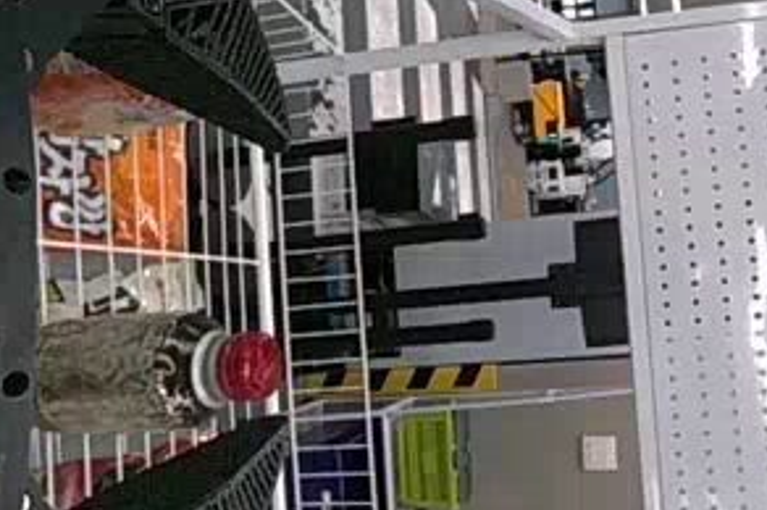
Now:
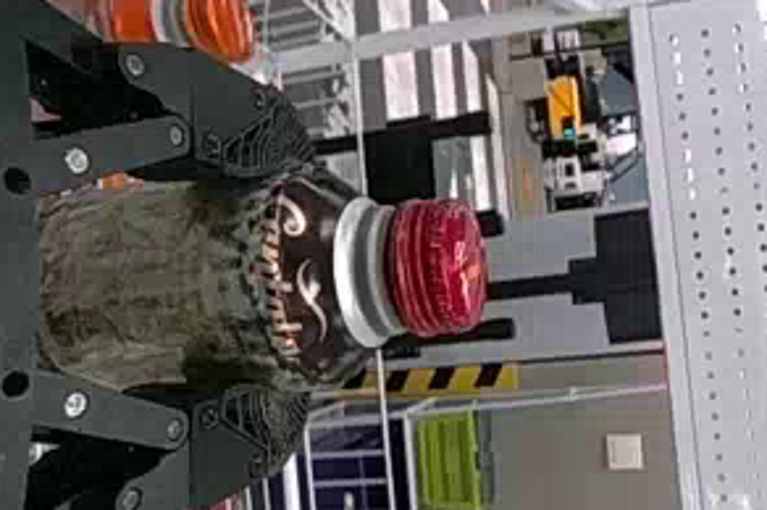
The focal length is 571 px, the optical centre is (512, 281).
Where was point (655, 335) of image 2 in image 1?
[626, 340]
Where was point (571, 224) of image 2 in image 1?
[551, 229]
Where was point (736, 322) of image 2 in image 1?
[697, 330]
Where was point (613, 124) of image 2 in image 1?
[597, 129]
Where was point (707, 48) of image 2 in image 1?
[676, 77]
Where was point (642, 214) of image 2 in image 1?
[616, 224]
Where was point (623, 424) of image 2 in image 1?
[599, 425]
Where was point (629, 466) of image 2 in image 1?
[603, 467]
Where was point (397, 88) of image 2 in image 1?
[384, 88]
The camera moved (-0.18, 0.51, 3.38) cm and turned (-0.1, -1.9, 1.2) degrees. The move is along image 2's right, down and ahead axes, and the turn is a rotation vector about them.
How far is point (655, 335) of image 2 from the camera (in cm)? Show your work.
In image 1: (626, 340)
Lens distortion: small
Without the rotation = (626, 340) rotated by (0.1, 1.9, -1.2) degrees = (647, 337)
Shift in x = 647 − 655 = -8 px, too small to triangulate
Depth by eye ≈ 144.9 cm
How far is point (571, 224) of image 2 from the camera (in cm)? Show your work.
In image 1: (551, 229)
Lens distortion: small
Without the rotation = (551, 229) rotated by (0.1, 1.9, -1.2) degrees = (569, 227)
Shift in y = 227 − 224 = 3 px, too small to triangulate
Depth by eye ≈ 215.1 cm
